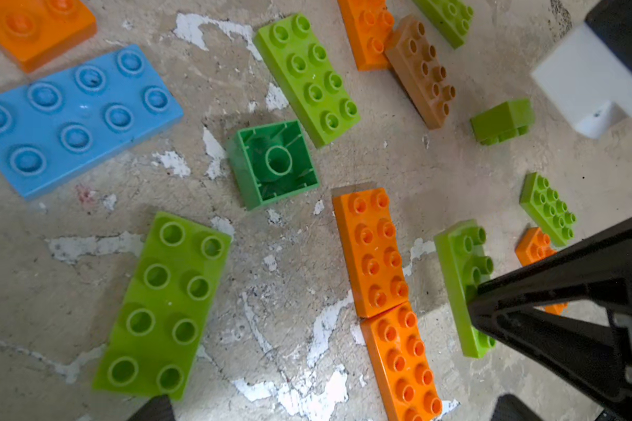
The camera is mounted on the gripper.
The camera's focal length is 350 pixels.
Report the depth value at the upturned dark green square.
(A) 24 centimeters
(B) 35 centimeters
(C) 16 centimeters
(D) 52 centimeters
C
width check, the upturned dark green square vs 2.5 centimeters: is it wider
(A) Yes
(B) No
A
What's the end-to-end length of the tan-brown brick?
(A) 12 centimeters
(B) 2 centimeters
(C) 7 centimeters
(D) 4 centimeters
C
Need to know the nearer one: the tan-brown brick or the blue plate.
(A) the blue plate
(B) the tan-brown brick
A
